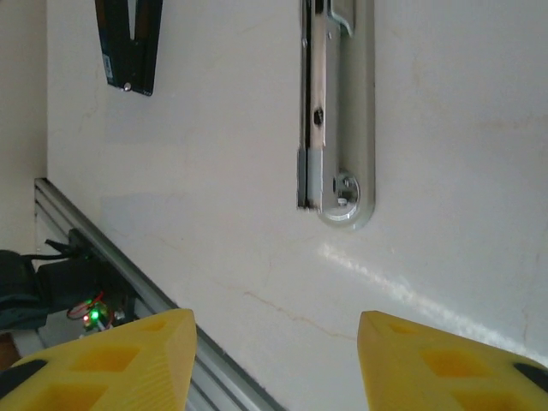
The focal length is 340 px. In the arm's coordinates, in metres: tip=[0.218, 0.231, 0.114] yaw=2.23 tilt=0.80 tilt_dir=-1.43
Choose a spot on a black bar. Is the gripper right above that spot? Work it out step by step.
Black bar: pixel (130, 43)
Where the gripper would land: (412, 256)
Offset right in the picture ≈ -0.245 m
Offset up in the picture ≈ 0.158 m
Picture right, in the arm's axes = (cos(yaw), sin(yaw)) = (cos(2.23), sin(2.23)) = (-0.612, 0.790)
Picture up, in the arm's axes = (-sin(yaw), cos(yaw)) = (-0.790, -0.612)
Move = offset right · picture right + offset up · picture up = -0.245 · (-0.612, 0.790) + 0.158 · (-0.790, -0.612) = (0.025, -0.290) m
Target = tip + move = (0.218, 0.231) + (0.025, -0.290) = (0.243, -0.059) m
Length of the move = √(0.025² + (-0.290)²) = 0.291 m
Lined up (within 0.02 m)? 0.291 ≥ 0.02, so no
